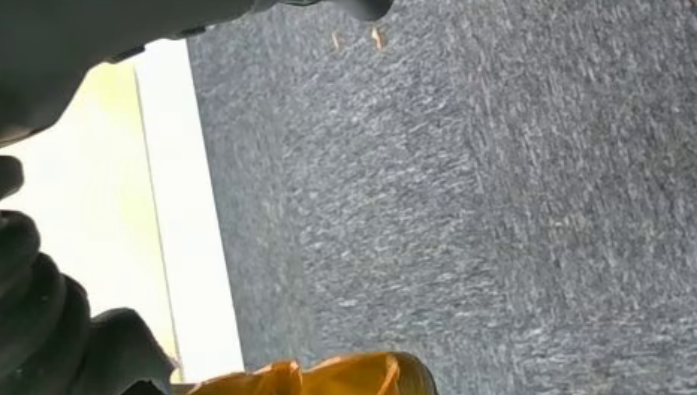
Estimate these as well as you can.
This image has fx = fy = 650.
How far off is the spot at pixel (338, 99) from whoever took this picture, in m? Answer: 1.10
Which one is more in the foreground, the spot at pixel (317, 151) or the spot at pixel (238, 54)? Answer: spot at pixel (317, 151)
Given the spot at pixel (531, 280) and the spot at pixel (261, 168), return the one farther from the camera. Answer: spot at pixel (261, 168)
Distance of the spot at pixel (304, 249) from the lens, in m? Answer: 1.24
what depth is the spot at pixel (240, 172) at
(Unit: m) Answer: 1.44
